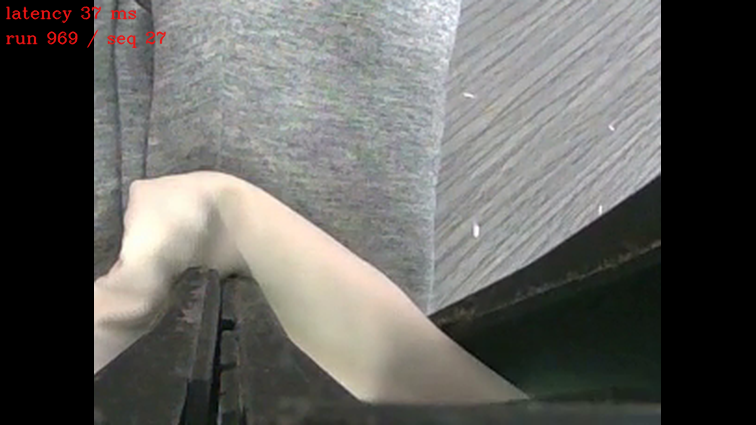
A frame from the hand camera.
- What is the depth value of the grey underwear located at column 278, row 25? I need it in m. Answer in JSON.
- {"answer_m": 0.154}
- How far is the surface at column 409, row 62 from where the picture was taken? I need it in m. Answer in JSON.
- {"answer_m": 0.167}
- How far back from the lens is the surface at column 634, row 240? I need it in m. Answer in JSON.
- {"answer_m": 0.117}
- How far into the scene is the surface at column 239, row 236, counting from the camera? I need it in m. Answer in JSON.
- {"answer_m": 0.143}
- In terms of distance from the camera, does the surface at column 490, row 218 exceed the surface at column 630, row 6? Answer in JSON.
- {"answer": false}
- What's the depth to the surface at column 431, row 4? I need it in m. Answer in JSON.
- {"answer_m": 0.173}
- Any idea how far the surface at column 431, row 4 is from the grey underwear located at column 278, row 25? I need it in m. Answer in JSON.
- {"answer_m": 0.036}
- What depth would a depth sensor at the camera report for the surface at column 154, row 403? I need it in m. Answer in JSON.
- {"answer_m": 0.083}
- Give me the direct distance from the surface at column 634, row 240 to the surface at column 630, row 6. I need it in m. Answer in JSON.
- {"answer_m": 0.148}
